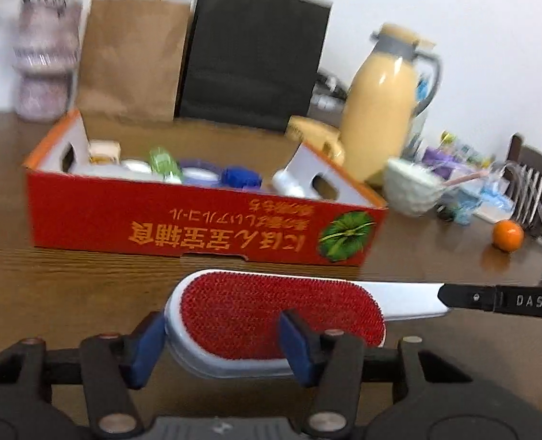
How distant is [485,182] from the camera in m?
0.800

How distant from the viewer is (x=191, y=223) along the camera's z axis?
0.926 ft

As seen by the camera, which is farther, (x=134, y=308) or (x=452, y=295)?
(x=452, y=295)

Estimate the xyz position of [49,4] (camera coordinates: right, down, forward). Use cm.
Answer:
(-37.4, -39.0, 45.7)

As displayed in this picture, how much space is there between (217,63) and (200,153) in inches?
9.58

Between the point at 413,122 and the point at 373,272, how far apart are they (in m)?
0.637

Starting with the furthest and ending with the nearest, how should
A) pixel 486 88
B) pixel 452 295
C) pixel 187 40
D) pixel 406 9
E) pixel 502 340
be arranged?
pixel 486 88 > pixel 406 9 > pixel 187 40 > pixel 502 340 > pixel 452 295

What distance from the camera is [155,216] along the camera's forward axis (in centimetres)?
26.9

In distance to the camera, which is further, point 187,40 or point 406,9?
point 406,9

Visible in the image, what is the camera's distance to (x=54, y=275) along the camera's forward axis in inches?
9.24

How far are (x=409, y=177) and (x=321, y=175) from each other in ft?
0.580

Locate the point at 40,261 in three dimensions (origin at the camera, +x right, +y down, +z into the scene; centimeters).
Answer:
(-18.2, 3.3, 24.2)

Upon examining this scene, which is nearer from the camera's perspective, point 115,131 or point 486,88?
point 115,131

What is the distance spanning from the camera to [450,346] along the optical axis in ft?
0.951

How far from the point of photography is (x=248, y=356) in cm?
13.7

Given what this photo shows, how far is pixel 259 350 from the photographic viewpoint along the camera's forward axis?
14.1cm

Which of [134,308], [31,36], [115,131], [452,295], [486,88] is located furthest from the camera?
[486,88]

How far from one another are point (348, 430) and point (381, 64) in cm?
67.2

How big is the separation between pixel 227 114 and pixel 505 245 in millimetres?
590

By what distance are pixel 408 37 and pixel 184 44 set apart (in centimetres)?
43.2

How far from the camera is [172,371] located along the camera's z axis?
0.642 ft

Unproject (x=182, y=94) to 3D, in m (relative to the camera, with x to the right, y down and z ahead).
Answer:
(-0.162, -0.238, 0.633)

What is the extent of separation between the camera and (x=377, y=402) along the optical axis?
0.211 metres
